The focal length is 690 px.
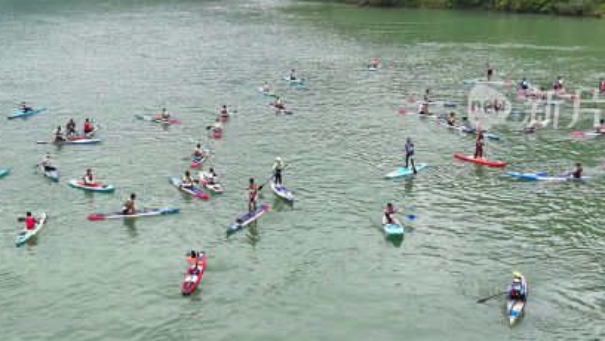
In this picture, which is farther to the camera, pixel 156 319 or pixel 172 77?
pixel 172 77

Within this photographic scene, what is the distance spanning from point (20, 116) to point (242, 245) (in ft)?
98.3

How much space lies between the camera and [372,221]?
3704 cm

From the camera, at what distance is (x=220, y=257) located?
3282 cm

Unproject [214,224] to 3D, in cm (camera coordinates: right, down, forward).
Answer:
(-467, 283, 3634)

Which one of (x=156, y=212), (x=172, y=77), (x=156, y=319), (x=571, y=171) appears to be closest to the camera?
(x=156, y=319)

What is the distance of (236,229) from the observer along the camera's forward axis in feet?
117

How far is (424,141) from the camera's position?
50187 mm

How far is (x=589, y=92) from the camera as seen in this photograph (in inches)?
2436

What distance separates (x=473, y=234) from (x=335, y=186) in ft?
29.5

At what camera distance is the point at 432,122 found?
54343 millimetres

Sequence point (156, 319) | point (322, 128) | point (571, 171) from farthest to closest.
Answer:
point (322, 128)
point (571, 171)
point (156, 319)

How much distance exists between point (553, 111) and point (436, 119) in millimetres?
9444

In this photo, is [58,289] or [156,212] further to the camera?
[156,212]

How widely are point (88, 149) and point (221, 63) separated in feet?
99.9

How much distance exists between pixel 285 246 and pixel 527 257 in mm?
10853

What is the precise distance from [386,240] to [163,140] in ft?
69.6

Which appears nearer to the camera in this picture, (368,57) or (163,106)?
(163,106)

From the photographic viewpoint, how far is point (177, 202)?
39025 millimetres

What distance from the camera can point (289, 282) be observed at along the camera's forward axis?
102 ft

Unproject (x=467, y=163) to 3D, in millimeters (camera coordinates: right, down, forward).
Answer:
(10339, -531, 46048)

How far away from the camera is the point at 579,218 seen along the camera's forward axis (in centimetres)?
3768

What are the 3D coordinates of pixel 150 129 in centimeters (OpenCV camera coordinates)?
(-1169, -310, 5208)
